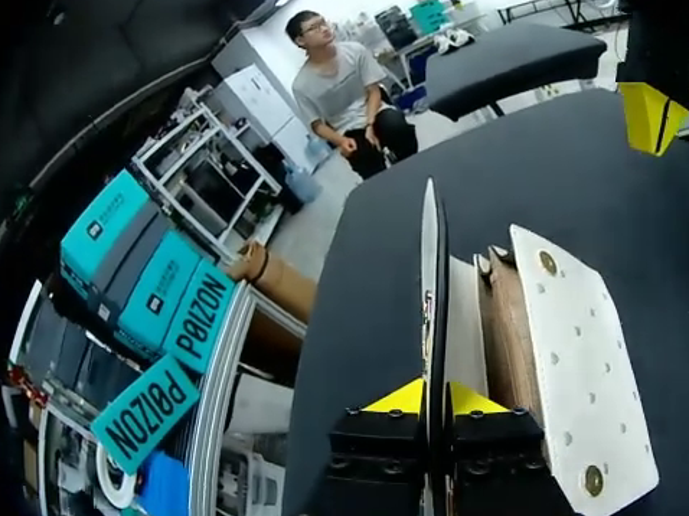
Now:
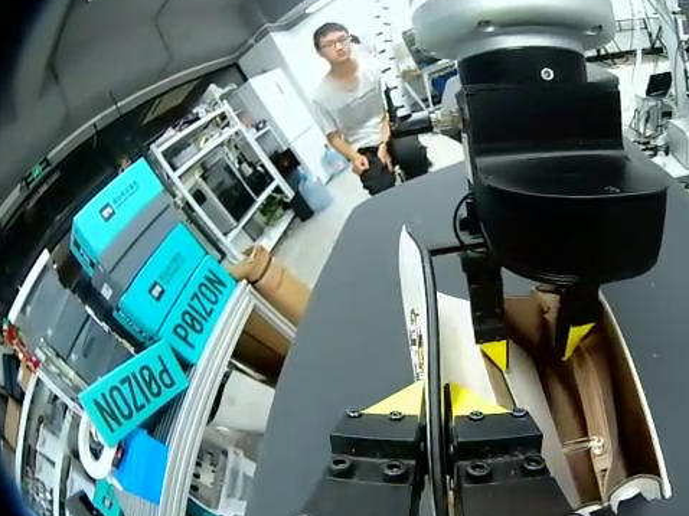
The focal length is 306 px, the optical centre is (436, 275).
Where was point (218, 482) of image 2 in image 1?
[242, 490]
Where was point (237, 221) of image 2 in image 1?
[227, 221]
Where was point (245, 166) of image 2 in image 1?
[229, 165]
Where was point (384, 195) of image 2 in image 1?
[377, 177]
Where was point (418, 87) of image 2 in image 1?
[396, 68]
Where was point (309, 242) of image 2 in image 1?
[302, 235]
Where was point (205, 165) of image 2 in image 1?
[188, 169]
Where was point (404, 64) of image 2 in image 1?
[379, 47]
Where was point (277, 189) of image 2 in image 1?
[264, 185]
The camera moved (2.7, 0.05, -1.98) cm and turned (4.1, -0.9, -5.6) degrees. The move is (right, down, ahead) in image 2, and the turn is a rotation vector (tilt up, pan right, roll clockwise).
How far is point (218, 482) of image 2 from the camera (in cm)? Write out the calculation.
Match in image 1: (242, 490)
Lens distortion: too large to triangulate
Depth ≈ 71.8 cm
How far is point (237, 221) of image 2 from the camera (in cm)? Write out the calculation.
Match in image 1: (227, 221)
Lens distortion: too large to triangulate
Depth ≈ 265.0 cm
